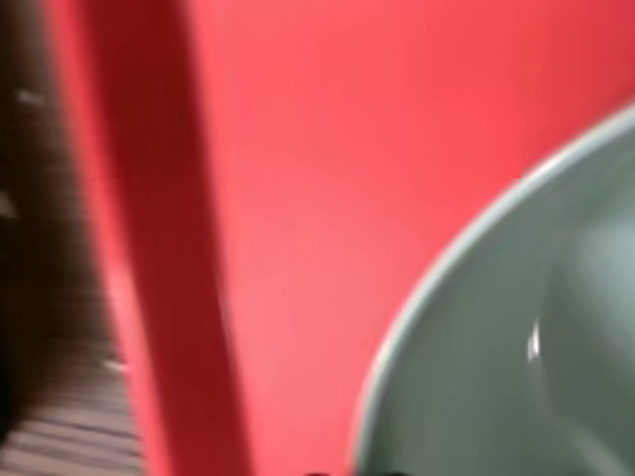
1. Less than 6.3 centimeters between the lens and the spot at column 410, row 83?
No.
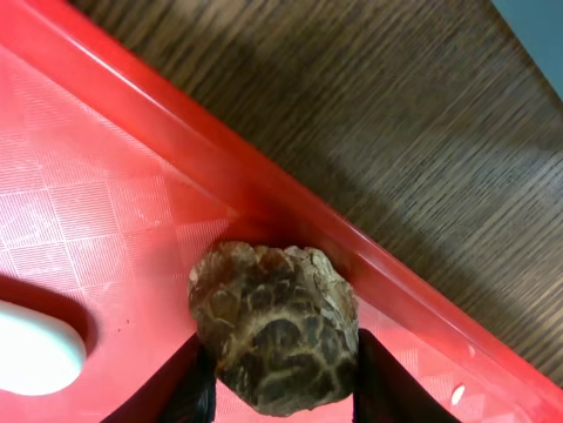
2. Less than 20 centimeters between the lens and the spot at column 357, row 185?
Yes.
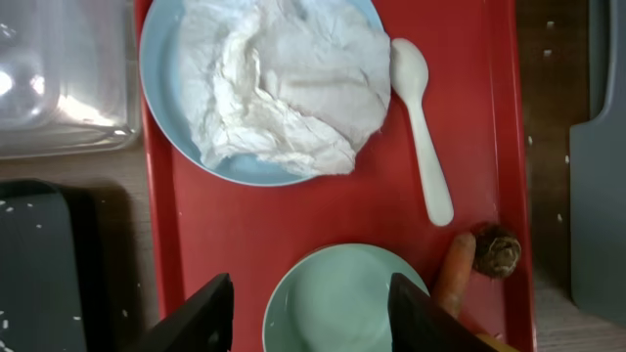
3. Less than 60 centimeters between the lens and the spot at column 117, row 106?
Yes.
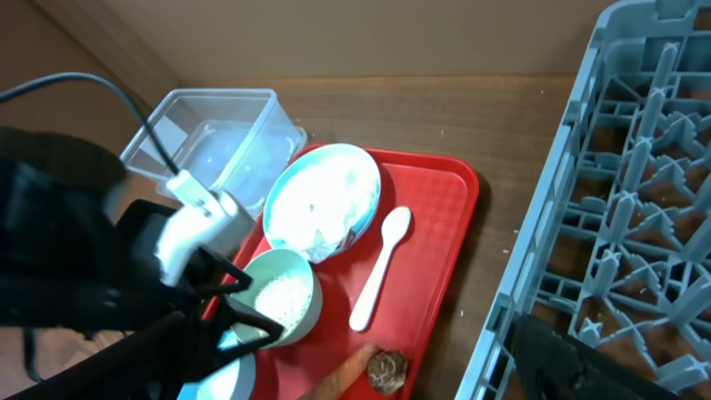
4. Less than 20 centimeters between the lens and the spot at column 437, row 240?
No.
